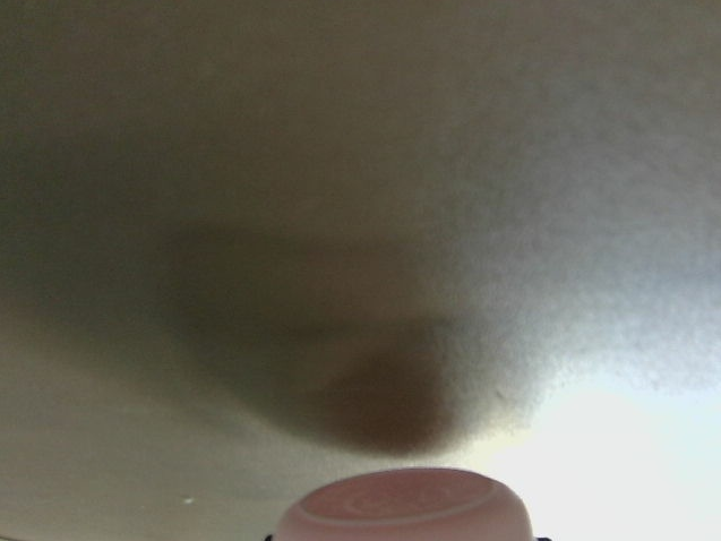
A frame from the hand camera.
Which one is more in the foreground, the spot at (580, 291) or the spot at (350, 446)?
It looks like the spot at (580, 291) is nearer.

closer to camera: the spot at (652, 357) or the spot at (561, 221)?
The spot at (561, 221) is the nearer one.

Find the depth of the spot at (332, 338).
90 mm from the camera.

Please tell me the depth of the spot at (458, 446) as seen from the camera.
132 mm.

